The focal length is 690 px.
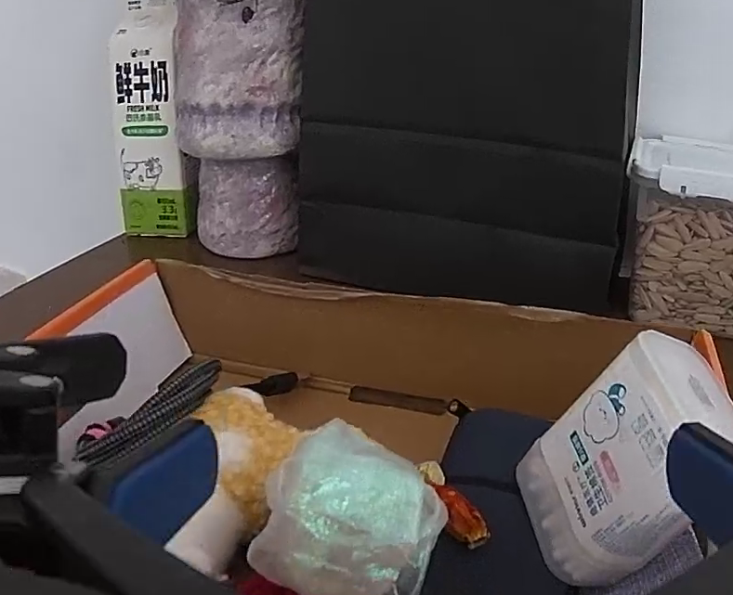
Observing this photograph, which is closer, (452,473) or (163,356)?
(452,473)

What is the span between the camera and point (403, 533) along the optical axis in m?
0.211

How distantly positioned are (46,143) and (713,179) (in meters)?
0.797

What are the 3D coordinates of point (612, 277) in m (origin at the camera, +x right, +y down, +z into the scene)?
(0.175, -0.014, 0.470)

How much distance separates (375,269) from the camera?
553 millimetres

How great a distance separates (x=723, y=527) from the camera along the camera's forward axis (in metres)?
0.102

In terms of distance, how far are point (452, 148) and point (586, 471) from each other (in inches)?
11.91

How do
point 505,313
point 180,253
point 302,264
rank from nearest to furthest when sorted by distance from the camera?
1. point 505,313
2. point 302,264
3. point 180,253

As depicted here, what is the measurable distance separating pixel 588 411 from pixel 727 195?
24.7 cm

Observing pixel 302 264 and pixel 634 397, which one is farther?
pixel 302 264

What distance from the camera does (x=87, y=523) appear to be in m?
0.077

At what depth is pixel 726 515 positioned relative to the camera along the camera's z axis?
3.97 inches

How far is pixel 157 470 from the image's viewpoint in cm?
11.0

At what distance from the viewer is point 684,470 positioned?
11.8 cm

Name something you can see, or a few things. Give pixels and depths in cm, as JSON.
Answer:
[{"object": "dark blue cloth", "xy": [490, 458], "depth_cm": 29.9}, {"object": "shiny greenish wrapped packet", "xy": [351, 513], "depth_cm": 21.3}, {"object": "white cotton-swab pack", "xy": [621, 476], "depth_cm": 22.5}]

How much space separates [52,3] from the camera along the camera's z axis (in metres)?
0.751

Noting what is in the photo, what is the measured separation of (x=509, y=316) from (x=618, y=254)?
15.2 cm

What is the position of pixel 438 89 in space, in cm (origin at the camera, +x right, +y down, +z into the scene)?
(5.0, -14.9, 48.0)
